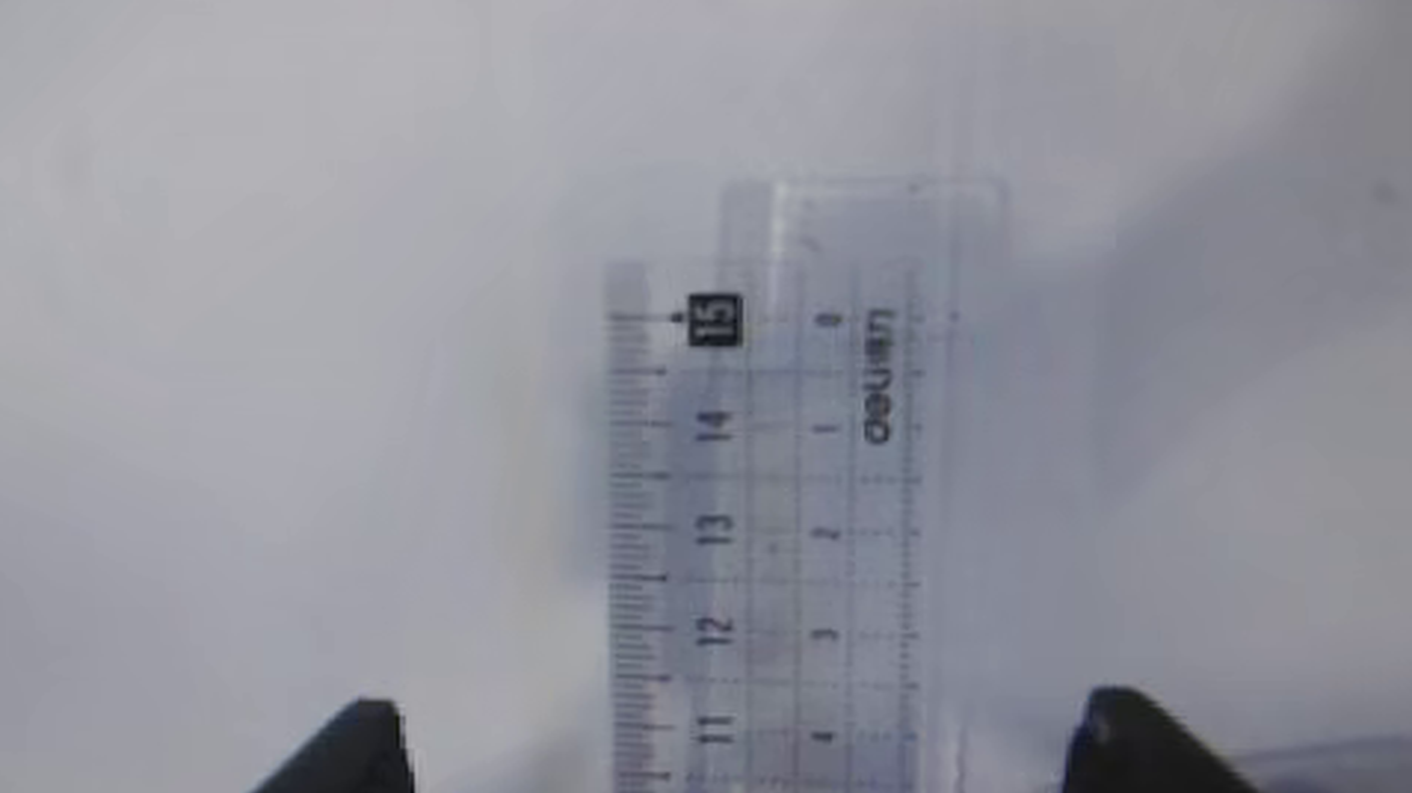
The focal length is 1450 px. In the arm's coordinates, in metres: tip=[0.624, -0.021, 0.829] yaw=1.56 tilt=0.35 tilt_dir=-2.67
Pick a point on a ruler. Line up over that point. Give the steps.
Ruler: at (780, 383)
Where the gripper would land: (763, 663)
Error right in the picture: about 0.002 m
Error up in the picture: about 0.028 m
Picture right, in the arm's axes = (cos(yaw), sin(yaw)) = (cos(1.56), sin(1.56)) = (0.011, 1.000)
Picture up, in the arm's axes = (-sin(yaw), cos(yaw)) = (-1.000, 0.011)
Move = error right * picture right + error up * picture up = 0.002 * (0.011, 1.000) + 0.028 * (-1.000, 0.011) = (-0.028, 0.002) m
New position = tip + move = (0.624, -0.021) + (-0.028, 0.002) = (0.596, -0.019) m
Length of the move = sqrt((-0.028)^2 + 0.002^2) = 0.028 m
Lined up to begin with (within 0.02 m)? 0.028 >= 0.02, so no
